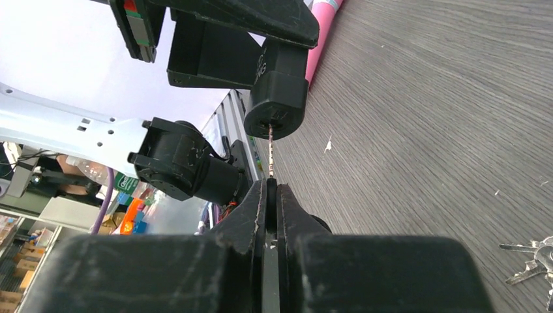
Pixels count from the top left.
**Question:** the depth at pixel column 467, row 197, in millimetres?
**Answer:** 187 mm

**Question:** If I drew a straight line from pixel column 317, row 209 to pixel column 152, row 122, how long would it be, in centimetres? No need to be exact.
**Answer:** 22 cm

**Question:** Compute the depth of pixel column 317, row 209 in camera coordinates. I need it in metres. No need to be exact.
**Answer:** 0.29 m

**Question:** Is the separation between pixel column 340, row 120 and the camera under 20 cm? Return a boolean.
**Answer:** false

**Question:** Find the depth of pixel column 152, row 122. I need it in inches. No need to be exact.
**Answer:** 14 in

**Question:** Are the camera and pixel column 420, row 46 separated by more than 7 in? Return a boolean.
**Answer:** true

